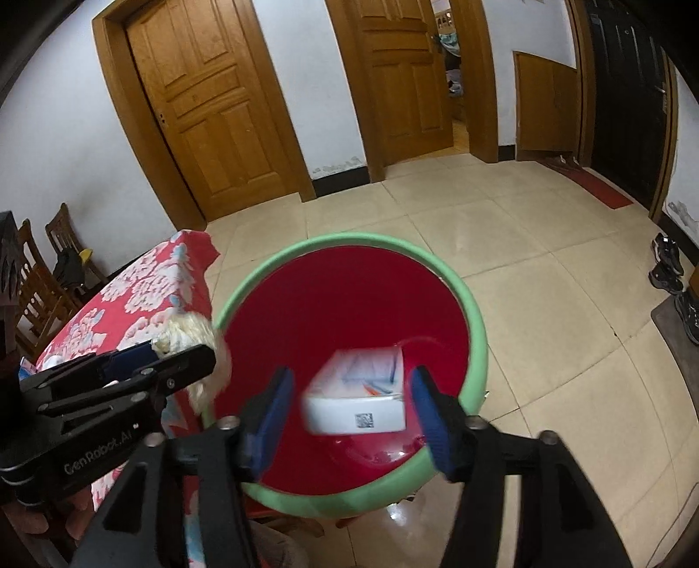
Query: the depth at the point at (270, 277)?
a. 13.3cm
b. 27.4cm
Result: b
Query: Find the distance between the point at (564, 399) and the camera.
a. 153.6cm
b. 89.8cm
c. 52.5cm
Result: c
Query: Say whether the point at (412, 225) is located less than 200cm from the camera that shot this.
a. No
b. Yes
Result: b
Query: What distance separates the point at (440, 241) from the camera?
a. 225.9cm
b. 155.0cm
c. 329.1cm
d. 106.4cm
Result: d
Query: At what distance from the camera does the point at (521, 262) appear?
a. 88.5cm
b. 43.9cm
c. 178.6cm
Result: a
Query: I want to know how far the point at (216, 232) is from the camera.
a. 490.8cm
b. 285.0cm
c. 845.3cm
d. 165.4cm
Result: d
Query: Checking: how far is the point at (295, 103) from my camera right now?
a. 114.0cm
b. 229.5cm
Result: a
